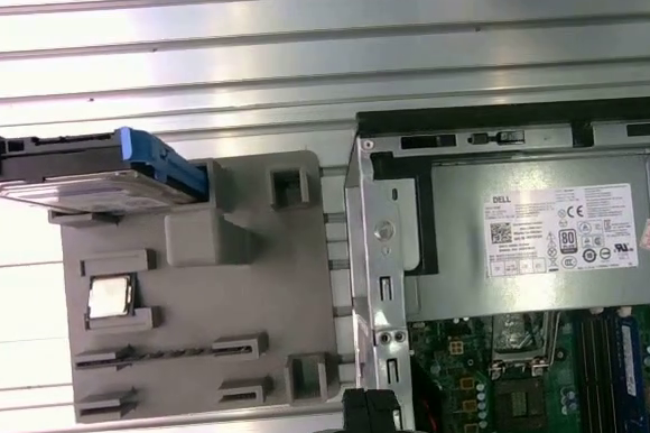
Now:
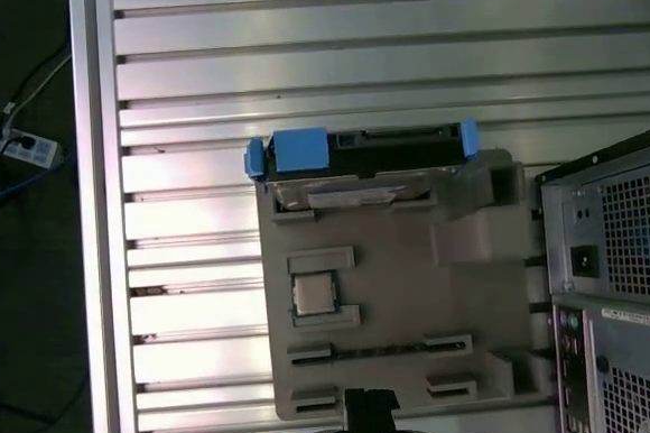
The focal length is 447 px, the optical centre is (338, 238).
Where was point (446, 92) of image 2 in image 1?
[255, 94]
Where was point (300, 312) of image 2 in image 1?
[93, 315]
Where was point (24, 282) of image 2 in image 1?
out of view
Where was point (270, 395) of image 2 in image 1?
[70, 398]
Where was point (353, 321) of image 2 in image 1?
[146, 324]
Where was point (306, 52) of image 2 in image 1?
[115, 55]
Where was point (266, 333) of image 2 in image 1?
[67, 336]
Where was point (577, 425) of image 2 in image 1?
hidden
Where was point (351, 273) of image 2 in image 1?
[149, 275]
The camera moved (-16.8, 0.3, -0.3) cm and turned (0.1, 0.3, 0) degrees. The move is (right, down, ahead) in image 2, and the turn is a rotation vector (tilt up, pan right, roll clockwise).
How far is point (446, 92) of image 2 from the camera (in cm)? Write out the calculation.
Same point in image 1: (255, 94)
Lens distortion: small
Corrected for the turn = (255, 94) rotated by (-0.1, -0.3, 0) degrees = (253, 95)
Disparity in x = 253 - 446 = -193 px
Pixels from centre = 253 - 338 = -85 px
Depth = (focal length * move right - pixels from centre * move ahead) / disparity = (447 * (-16.8) - (-85) * (-0.3)) / (-193) = (-7509.6 - 25.5) / (-193) = -7535.1 / (-193) = 39.0 cm
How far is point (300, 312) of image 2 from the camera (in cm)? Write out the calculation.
Same point in image 1: (93, 315)
Lens distortion: small
Corrected for the turn = (93, 315) rotated by (-0.1, -0.3, 0) degrees = (90, 316)
Disparity in x = 90 - 300 = -210 px
Pixels from centre = 90 - 338 = -248 px
Depth = (focal length * move right - pixels from centre * move ahead) / disparity = (447 * (-16.8) - (-248) * (-0.3)) / (-210) = (-7509.6 - 74.4) / (-210) = -7584 / (-210) = 36.1 cm
